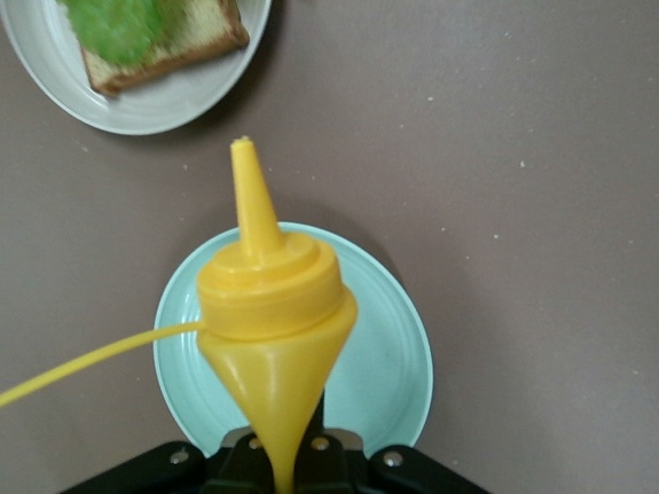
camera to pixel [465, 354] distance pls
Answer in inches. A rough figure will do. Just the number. 12
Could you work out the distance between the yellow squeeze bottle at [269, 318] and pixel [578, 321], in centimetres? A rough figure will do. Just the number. 24
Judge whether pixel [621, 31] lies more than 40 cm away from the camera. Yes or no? no
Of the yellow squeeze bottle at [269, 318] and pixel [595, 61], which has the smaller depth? yellow squeeze bottle at [269, 318]
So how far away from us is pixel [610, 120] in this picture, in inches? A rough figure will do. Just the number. 10
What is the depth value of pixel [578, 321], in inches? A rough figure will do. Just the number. 11
